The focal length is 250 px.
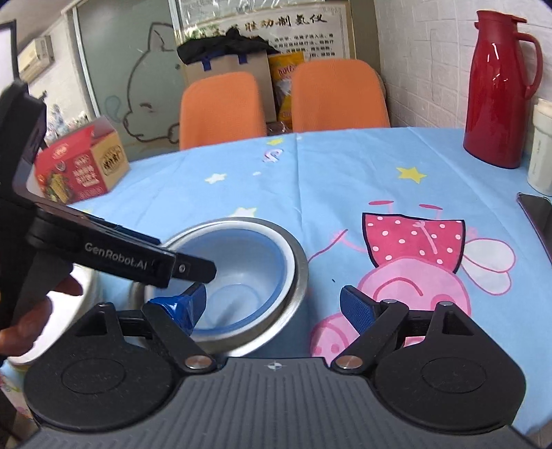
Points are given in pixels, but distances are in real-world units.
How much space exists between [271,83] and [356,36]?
55.8 cm

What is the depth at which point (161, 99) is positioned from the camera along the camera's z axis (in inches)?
54.28

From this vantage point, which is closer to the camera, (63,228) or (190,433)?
(190,433)

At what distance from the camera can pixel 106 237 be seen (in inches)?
4.27

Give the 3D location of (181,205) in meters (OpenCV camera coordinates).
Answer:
(-0.142, -0.028, 0.370)

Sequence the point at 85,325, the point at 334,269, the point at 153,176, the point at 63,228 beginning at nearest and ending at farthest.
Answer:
the point at 85,325 → the point at 63,228 → the point at 334,269 → the point at 153,176

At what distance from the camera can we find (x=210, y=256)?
0.228 metres

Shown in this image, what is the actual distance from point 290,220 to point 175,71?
4.816 ft

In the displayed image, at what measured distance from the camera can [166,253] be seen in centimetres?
13.6

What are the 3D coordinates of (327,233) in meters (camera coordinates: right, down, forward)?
(0.054, 0.010, 0.271)

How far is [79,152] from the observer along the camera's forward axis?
41.0 cm

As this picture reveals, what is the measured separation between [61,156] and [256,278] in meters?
0.543

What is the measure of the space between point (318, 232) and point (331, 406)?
0.237 m

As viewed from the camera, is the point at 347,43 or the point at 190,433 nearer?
the point at 190,433

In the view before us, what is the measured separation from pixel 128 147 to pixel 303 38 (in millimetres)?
1365

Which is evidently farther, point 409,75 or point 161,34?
point 161,34

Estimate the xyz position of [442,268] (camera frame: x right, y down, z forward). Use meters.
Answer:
(0.157, 0.042, 0.205)

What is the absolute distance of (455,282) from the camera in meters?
0.190

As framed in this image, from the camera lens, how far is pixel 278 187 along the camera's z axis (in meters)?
0.367

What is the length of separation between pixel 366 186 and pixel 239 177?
19.9cm

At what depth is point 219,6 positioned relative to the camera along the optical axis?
99.6 centimetres

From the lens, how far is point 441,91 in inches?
24.58

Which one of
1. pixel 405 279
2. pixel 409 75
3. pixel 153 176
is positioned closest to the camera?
pixel 405 279
